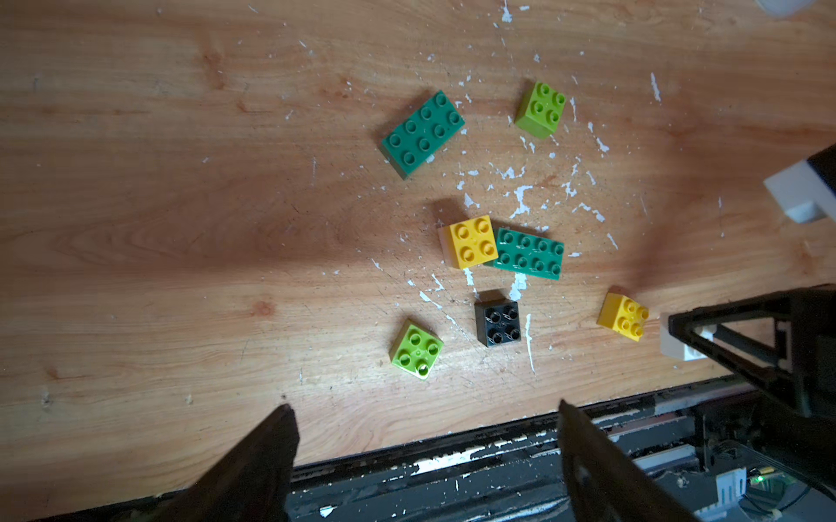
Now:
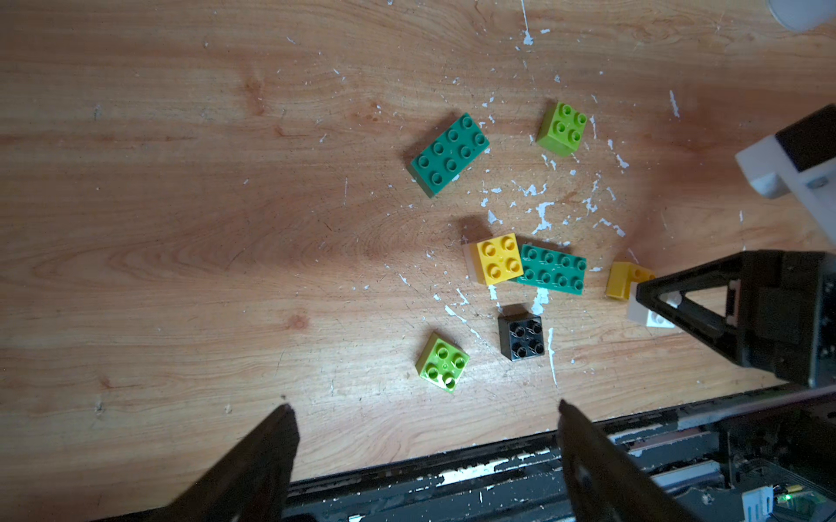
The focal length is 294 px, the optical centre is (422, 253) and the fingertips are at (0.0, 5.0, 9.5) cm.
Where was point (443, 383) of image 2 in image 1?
[416, 370]
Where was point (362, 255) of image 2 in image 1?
[332, 239]
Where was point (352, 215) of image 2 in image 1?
[320, 197]
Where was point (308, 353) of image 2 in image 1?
[275, 340]
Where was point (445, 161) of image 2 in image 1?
[418, 140]
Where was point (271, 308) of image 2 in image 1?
[235, 294]
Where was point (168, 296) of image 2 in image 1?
[122, 281]
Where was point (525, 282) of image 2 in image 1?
[501, 266]
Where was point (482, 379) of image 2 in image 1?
[458, 367]
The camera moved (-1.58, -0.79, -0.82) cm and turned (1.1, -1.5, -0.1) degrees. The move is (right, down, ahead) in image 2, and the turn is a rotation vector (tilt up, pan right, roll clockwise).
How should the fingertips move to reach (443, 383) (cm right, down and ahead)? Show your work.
Same point in image 1: (416, 370)
Lens distortion: small
Corrected for the turn = (416, 370) rotated by (-1.1, 1.5, 0.1) degrees = (423, 377)
Shift in x = 423 − 443 = -20 px
Pixels from centre = 423 − 422 = 1 px
Depth = (focal length × move right − pixels from centre × move ahead) ÷ shift = (294 × (-1.58) − 1 × (-0.82)) ÷ (-20) = (-464.52 − (-0.82)) ÷ (-20) = -463.7 ÷ (-20) = 23.2 cm
Right of the camera ≈ 1.7 cm
Down from the camera ≈ 9.6 cm
From the fingertips = (right, down, depth) − fingertips = (1.7, 9.6, 23.2) − (0.0, 5.0, 9.5) = (1.7, 4.6, 13.7) cm
Between the fingers? no
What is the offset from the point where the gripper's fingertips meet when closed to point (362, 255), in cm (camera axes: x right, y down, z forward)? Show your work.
Same point in image 1: (332, 239)
Lens distortion: small
Corrected for the turn = (332, 239) rotated by (-1.1, 1.5, 0.1) degrees = (340, 245)
Shift in x = 340 − 362 = -22 px
Pixels from centre = 340 − 422 = -82 px
Depth = (focal length × move right − pixels from centre × move ahead) ÷ shift = (294 × (-1.58) − (-82) × (-0.82)) ÷ (-22) = (-464.52 − 67.24) ÷ (-22) = -531.76 ÷ (-22) = 24.2 cm
Right of the camera = (x − centre x) × depth ÷ focal length = (362 − 422) × 24.2 ÷ 294 = -4.9 cm
Down from the camera = (y − centre y) × depth ÷ focal length = (255 − 253) × 24.2 ÷ 294 = 0.2 cm
From the fingertips = (right, down, depth) − fingertips = (-4.9, 0.2, 24.2) − (0.0, 5.0, 9.5) = (-4.9, -4.8, 14.7) cm
Between the fingers? no
